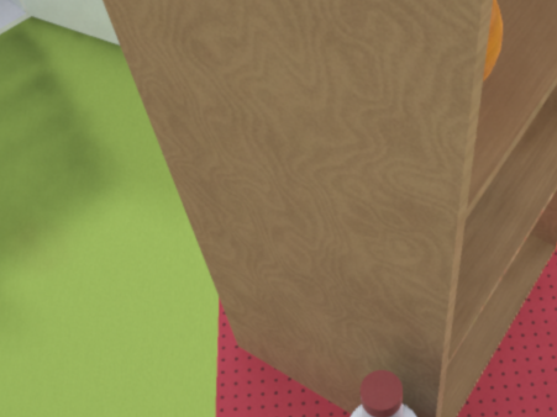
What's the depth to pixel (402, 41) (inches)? roughly 13.4 in
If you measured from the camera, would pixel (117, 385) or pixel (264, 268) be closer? pixel (264, 268)
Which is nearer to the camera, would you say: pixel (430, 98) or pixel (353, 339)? pixel (430, 98)
